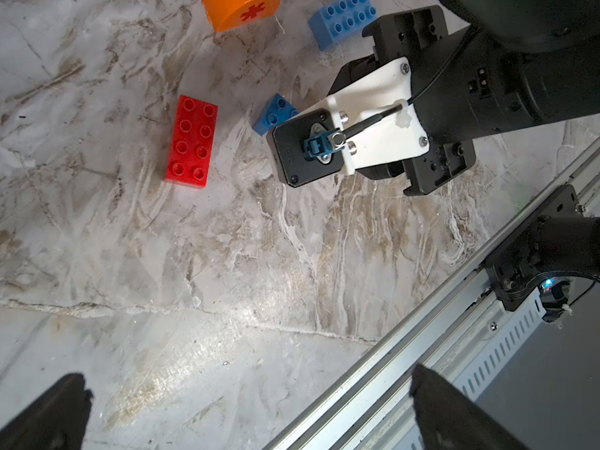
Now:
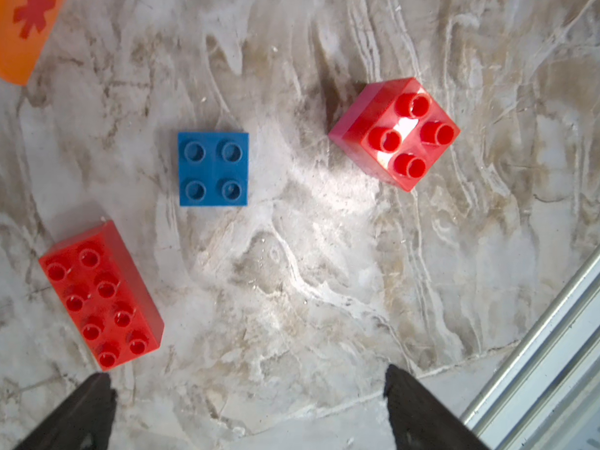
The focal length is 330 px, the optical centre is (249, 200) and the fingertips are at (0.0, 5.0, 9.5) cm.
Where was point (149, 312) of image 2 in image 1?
[206, 167]
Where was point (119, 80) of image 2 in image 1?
[254, 61]
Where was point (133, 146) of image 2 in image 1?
[243, 90]
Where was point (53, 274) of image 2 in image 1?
[185, 104]
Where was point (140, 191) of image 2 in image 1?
[234, 111]
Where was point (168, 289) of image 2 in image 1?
[215, 170]
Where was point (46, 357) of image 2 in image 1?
[118, 158]
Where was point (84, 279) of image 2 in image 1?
[198, 118]
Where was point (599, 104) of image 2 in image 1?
[432, 222]
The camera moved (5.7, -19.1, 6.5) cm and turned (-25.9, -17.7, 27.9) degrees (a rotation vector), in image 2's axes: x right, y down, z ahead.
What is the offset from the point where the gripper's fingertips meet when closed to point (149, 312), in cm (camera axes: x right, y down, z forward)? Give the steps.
In image 1: (206, 167)
Lens distortion: small
Without the rotation = (206, 167) rotated by (25.9, 17.7, -27.9) degrees = (255, 6)
Disparity in y = 6 - 312 = -306 px
Pixels from centre = 6 - 200 = -194 px
Depth = (focal length × move down - pixels from centre × move ahead) / disparity = (330 × (-19.1) - (-194) × 6.5) / (-306) = (-6303 - (-1261)) / (-306) = -5042 / (-306) = 16.5 cm
Right of the camera ≈ -5.0 cm
Down from the camera ≈ 5.2 cm
From the fingertips = (right, down, depth) - fingertips = (-5.0, 5.2, 16.5) - (0.0, 5.0, 9.5) = (-5.0, 0.2, 7.0) cm
Between the fingers? no
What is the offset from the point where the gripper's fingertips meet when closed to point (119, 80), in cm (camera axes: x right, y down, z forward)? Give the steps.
In image 1: (254, 61)
Lens distortion: small
Without the rotation = (254, 61) rotated by (25.9, 17.7, -27.9) degrees = (237, -184)
Disparity in y = -184 - 80 = -264 px
Pixels from centre = -184 - 200 = -384 px
Depth = (focal length × move down - pixels from centre × move ahead) / disparity = (330 × (-19.1) - (-384) × 6.5) / (-264) = (-6303 - (-2496)) / (-264) = -3807 / (-264) = 14.4 cm
Right of the camera ≈ -5.7 cm
Down from the camera ≈ -4.9 cm
From the fingertips = (right, down, depth) - fingertips = (-5.7, -4.9, 14.4) - (0.0, 5.0, 9.5) = (-5.7, -9.9, 4.9) cm
Between the fingers? no
